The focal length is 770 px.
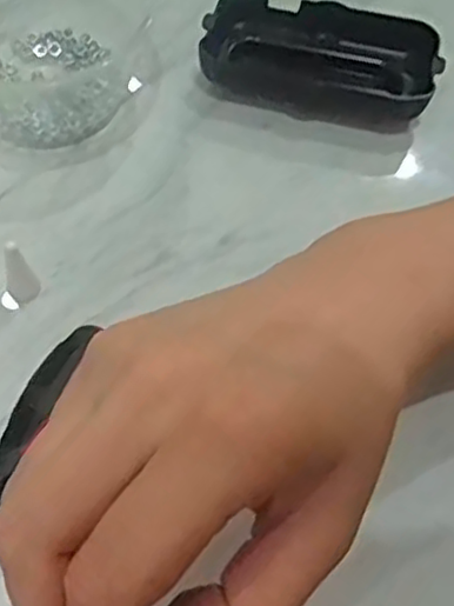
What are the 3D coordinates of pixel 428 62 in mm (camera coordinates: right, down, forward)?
(95, -114, 389)

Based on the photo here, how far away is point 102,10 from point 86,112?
0.071 m

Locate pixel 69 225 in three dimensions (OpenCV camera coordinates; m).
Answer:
(-0.074, -0.036, 0.354)

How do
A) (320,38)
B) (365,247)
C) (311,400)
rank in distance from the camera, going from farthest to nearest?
(320,38)
(365,247)
(311,400)

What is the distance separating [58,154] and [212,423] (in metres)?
0.239

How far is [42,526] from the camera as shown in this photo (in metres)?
0.168

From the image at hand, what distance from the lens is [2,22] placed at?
407 mm

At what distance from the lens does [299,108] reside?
391mm

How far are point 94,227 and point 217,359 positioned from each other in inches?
7.46

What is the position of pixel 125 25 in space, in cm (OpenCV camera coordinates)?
(-5.4, -14.5, 40.6)

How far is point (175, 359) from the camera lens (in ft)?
0.604

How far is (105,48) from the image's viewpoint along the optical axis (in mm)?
397

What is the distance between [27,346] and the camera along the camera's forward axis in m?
0.324

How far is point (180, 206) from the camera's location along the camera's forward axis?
367mm

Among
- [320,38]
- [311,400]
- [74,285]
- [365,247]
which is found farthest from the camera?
[320,38]

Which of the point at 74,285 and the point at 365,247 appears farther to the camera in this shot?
the point at 74,285

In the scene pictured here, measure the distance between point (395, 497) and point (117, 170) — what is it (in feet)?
0.640

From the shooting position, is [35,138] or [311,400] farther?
[35,138]

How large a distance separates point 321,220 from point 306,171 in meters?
0.030

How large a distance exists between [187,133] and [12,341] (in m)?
0.139

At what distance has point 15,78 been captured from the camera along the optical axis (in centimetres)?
38.9

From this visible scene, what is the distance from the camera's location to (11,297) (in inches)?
13.06

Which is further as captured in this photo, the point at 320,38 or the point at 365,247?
the point at 320,38
